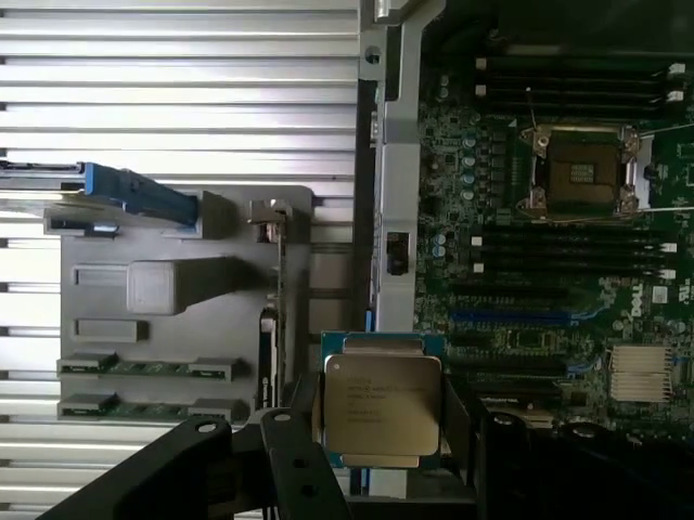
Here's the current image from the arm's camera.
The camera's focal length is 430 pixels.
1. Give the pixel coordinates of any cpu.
<383, 403>
